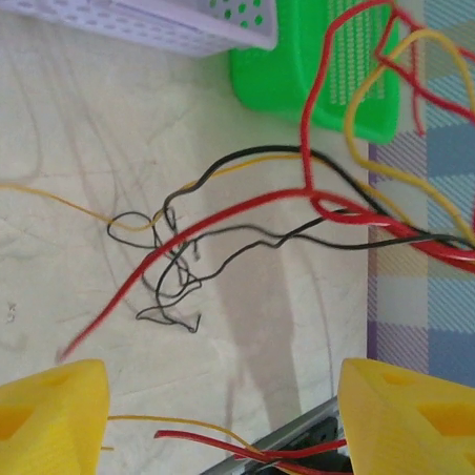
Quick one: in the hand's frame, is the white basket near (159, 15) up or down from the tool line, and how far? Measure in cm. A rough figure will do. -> Up 8 centimetres.
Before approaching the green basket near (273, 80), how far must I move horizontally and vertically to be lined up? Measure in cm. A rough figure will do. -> Right 5 centimetres, then up 3 centimetres.
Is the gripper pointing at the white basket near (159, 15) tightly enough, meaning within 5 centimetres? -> No.
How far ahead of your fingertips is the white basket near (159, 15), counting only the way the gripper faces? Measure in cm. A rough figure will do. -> 21 centimetres.
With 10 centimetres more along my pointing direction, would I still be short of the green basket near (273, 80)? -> Yes.
